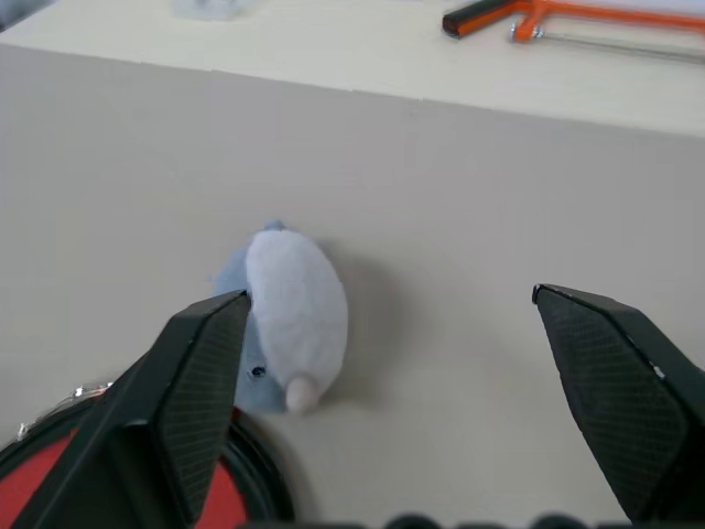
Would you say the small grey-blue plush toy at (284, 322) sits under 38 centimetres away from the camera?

Yes.

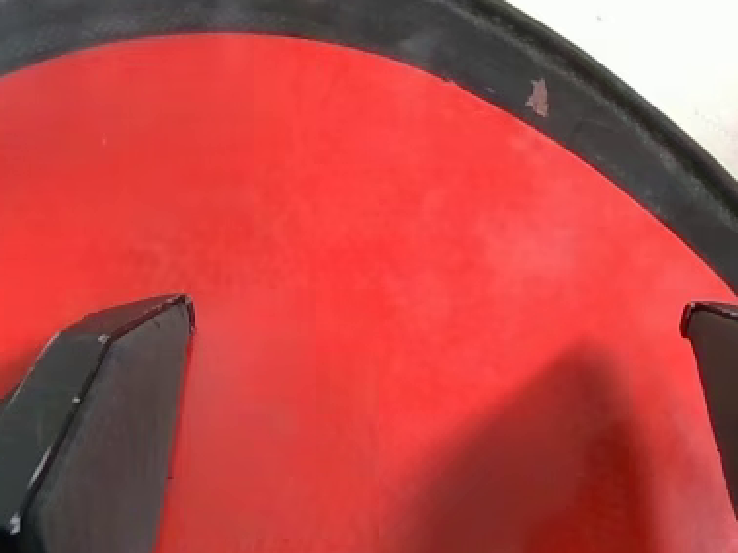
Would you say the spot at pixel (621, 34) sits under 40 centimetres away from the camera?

Yes.

